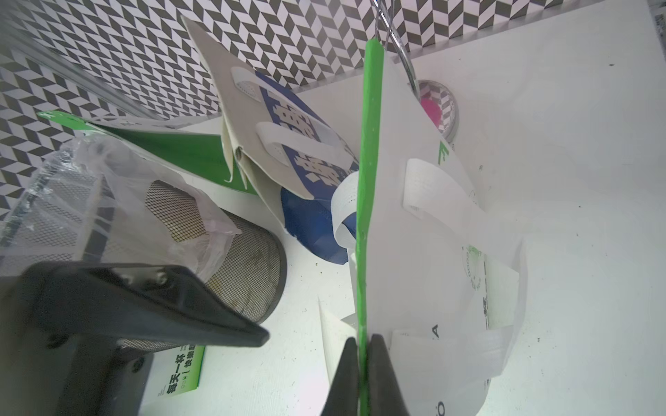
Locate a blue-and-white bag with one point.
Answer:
[306,216]

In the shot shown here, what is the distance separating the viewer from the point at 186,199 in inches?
10.71

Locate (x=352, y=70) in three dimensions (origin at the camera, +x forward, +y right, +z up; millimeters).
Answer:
(507, 18, 295)

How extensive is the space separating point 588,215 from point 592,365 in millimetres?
161

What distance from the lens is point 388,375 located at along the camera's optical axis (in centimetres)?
6.9

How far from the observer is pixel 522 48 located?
0.381 metres

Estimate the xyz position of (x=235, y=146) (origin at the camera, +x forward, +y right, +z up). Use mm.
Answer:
(164, -77, 45)

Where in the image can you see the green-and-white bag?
(432, 234)

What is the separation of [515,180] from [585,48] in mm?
218

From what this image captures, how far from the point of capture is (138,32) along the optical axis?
0.496 metres

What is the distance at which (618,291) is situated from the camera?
258 mm

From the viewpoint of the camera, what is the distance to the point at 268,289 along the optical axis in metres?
0.422

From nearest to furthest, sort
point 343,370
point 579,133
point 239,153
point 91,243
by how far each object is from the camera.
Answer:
point 343,370 → point 239,153 → point 91,243 → point 579,133

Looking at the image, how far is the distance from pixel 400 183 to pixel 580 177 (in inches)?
12.91

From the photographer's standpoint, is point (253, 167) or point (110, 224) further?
point (110, 224)

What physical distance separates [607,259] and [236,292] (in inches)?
18.94

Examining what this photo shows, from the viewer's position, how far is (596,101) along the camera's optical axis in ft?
1.051

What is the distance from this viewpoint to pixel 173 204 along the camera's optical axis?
0.253 metres

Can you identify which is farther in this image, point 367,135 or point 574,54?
point 574,54
